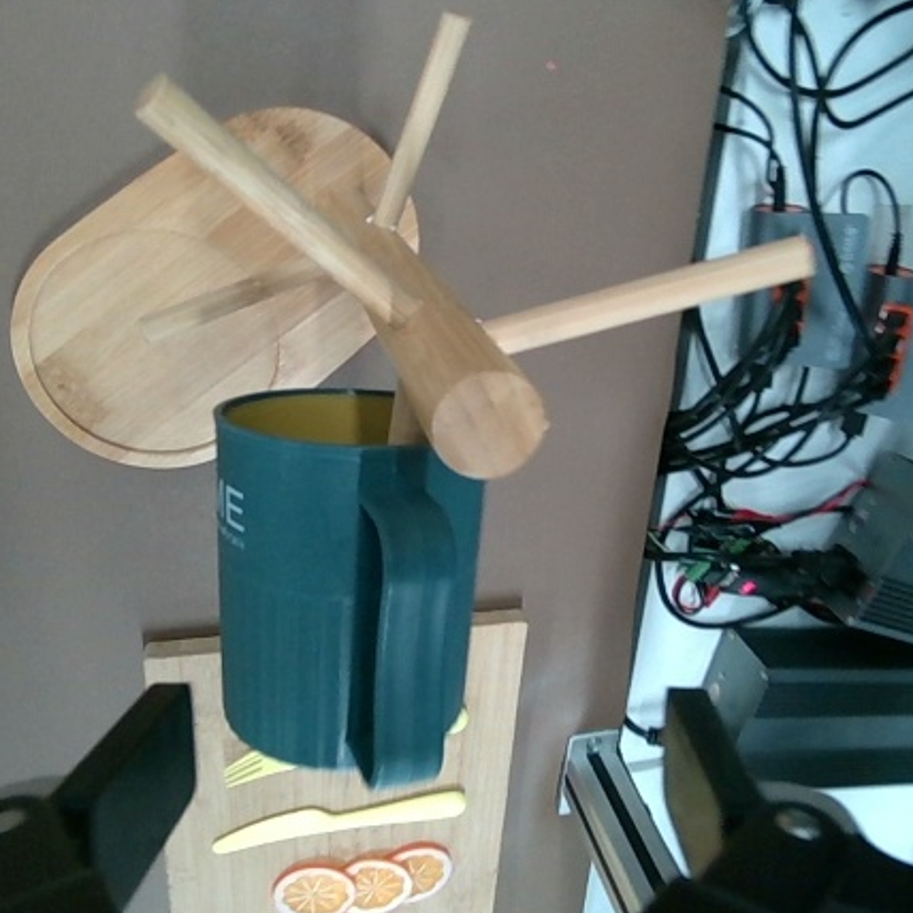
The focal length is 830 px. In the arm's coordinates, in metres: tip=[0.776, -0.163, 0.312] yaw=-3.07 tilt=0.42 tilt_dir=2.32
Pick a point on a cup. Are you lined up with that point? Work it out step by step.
Cup: pixel (348, 532)
Where the gripper would land: (393, 627)
Error right in the picture: about -0.007 m
Error up in the picture: about 0.018 m
Picture right, in the arm's axes = (cos(yaw), sin(yaw)) = (cos(-3.07), sin(-3.07)) = (-0.997, -0.072)
Picture up, in the arm's axes = (-sin(yaw), cos(yaw)) = (0.072, -0.997)
Move = error right * picture right + error up * picture up = -0.007 * (-0.997, -0.072) + 0.018 * (0.072, -0.997) = (0.008, -0.017) m
Goal = tip + move = (0.776, -0.163) + (0.008, -0.017) = (0.784, -0.180) m
Distance to move = sqrt(0.008^2 + (-0.017)^2) = 0.019 m
Lined up (within 0.02 m)? 0.019 < 0.02, so yes
